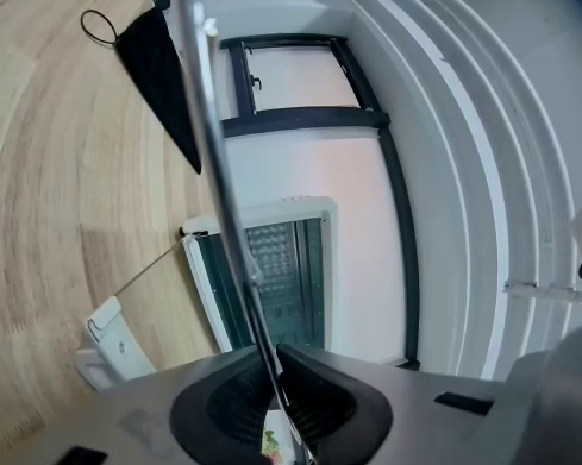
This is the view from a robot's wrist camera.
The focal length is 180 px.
* **spatial distance pixel [191, 169] to pixel [268, 112] (cm):** 81.1
* **pixel [246, 118] camera distance (cm):** 94.0
* **foreground pick, pixel [319, 159] vs pixel [150, 296]:** pixel [150, 296]
* **spatial distance pixel [246, 118] to pixel [150, 296] (cm):** 106.5
* **camera depth of pixel [191, 169] (cm):** 37.0
* **pixel [379, 327] z distance from camera (cm):** 99.4
